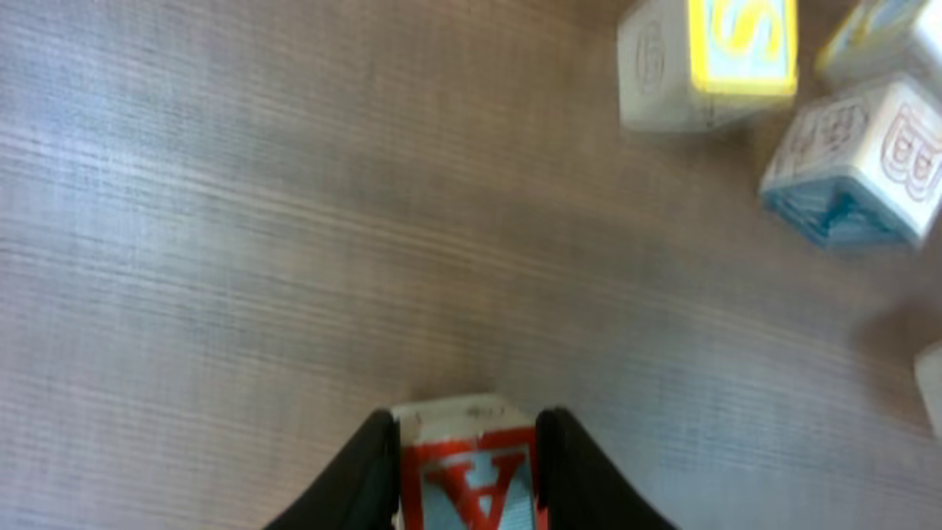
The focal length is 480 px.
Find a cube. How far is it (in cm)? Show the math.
Pixel: (708, 50)
Opposite edges: (618, 65), (795, 65)
Apparent size = 795 - 618 = 177 px
Physical size ~ 4.4 cm
Distance from the camera = focal length * physical size / apparent size = 480 * 4.4 / 177 = 11.9 cm
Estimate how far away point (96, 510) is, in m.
0.105
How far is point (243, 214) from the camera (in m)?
0.115
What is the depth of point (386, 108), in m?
0.125
